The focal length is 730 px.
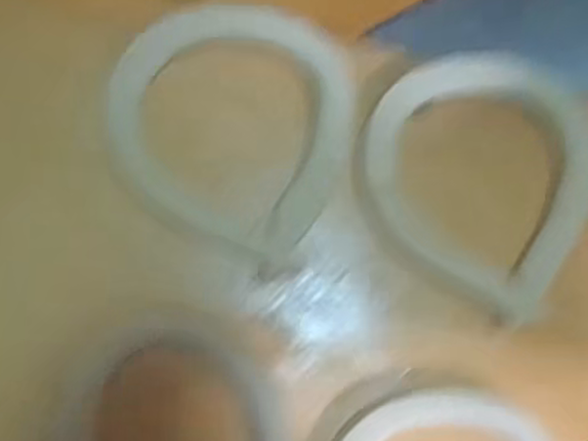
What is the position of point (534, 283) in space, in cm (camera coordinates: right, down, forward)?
(15.4, 4.1, 47.4)

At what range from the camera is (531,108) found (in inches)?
18.99

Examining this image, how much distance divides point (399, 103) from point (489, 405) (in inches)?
7.83

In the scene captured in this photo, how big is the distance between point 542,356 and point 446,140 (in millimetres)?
150

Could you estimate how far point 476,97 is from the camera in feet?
1.562

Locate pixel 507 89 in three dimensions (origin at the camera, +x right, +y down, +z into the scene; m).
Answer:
(0.138, -0.085, 0.484)

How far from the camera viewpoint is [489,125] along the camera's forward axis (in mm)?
477

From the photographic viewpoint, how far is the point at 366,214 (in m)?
0.466

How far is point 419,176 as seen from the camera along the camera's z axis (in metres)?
0.470

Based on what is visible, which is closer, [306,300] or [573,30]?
[306,300]

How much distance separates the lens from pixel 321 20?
1.733ft

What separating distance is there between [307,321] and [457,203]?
123 mm

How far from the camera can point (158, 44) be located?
44.8 cm

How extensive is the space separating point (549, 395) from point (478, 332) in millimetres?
59

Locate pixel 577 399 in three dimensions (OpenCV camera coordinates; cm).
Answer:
(17.9, 11.4, 46.5)

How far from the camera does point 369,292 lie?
0.461 m

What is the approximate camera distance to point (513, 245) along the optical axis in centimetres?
47.5

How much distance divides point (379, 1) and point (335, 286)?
0.210 m

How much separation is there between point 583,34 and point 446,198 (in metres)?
0.163

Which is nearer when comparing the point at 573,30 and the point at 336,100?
the point at 336,100

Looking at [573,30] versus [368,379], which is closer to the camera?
[368,379]
